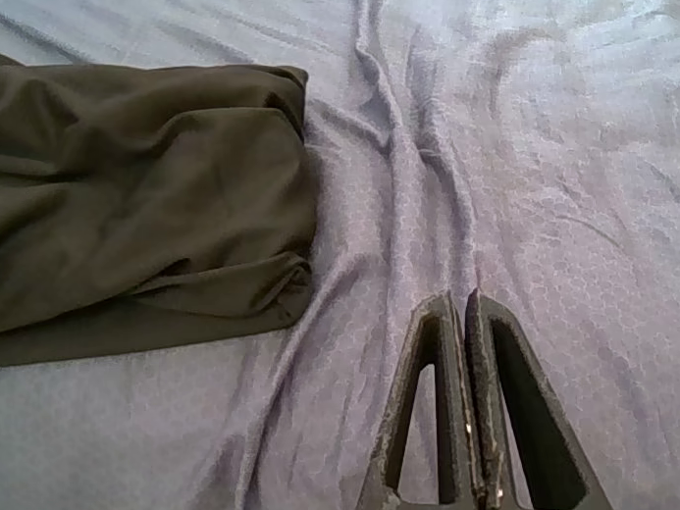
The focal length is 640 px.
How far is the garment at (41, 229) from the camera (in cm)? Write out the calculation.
Actual size ≈ 15.5 cm
Edge pixels: (27, 66), (53, 360)
Size in pixels = √((53 − 27)² + (360 − 66)²) = 295 px
Distance = focal length × actual size / size in pixels = 640 × 15.5 / 295 = 33.6 cm
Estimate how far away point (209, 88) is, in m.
0.327
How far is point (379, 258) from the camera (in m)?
0.333
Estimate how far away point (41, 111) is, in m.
0.319
